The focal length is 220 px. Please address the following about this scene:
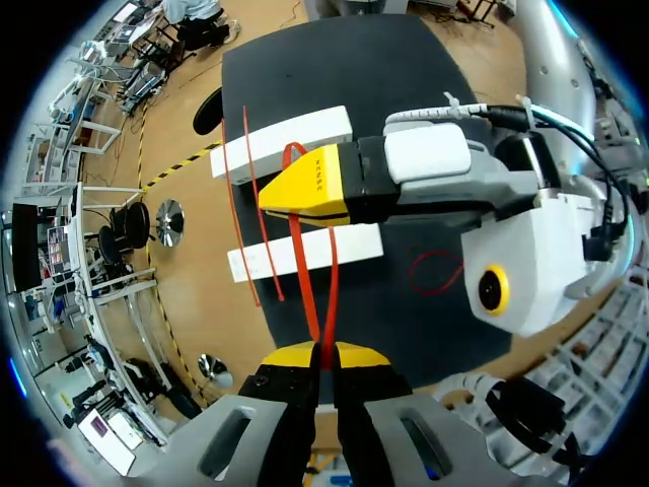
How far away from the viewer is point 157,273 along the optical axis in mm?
1429

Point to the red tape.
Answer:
[301, 261]

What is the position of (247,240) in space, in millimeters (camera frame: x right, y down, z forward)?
(-195, -24, 489)

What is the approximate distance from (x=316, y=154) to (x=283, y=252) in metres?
0.294

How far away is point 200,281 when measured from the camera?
4.518 feet

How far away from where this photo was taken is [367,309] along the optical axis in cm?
47.9

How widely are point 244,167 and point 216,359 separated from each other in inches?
67.63

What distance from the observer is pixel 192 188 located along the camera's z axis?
129.6 cm

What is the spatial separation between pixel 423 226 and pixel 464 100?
39.2cm

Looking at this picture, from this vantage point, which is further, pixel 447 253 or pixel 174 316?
pixel 174 316

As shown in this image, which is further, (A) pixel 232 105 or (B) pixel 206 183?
(B) pixel 206 183

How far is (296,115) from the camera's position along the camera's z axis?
43.8 cm

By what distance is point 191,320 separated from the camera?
56.61 inches

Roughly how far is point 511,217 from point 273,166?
0.434 m

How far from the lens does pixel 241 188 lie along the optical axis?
47.5 centimetres

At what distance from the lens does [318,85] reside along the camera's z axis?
1.387 feet

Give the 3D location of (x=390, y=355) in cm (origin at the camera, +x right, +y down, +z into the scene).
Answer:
(15.6, 26.6, 48.7)

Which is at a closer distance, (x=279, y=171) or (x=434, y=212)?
(x=434, y=212)
